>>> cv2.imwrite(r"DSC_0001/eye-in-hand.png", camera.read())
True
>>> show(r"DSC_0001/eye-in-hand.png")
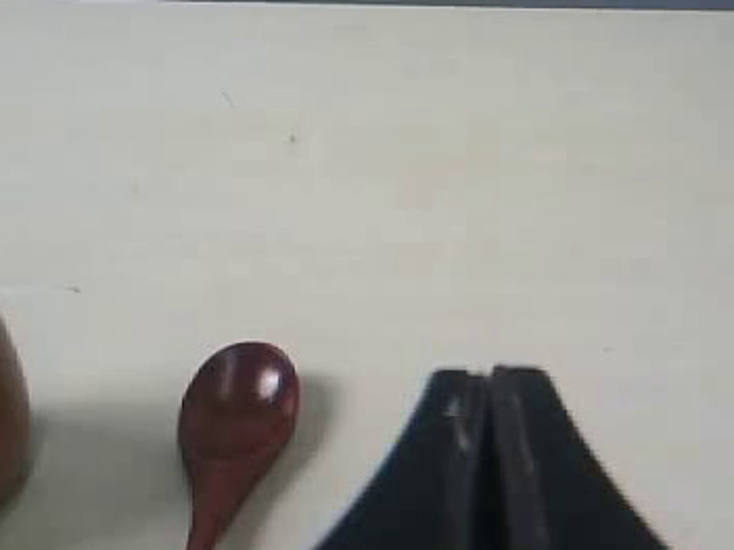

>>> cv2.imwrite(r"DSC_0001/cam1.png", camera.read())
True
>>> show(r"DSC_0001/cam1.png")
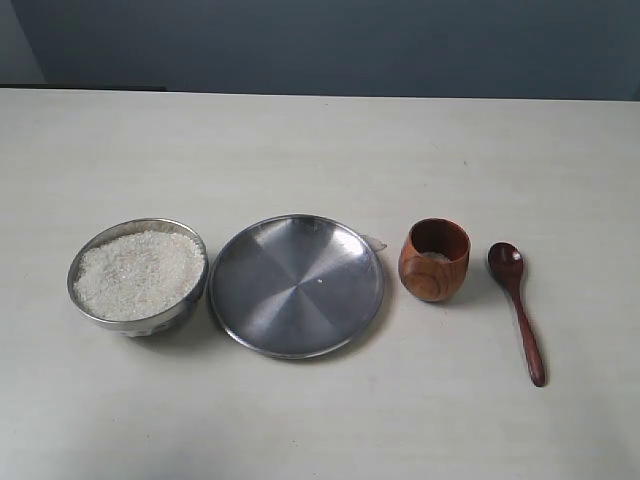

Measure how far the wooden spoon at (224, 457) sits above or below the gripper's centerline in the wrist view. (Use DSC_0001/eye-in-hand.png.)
Approximately 13.7 cm down.
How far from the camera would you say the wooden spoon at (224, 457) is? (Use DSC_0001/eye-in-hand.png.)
The depth is 34.1 cm.
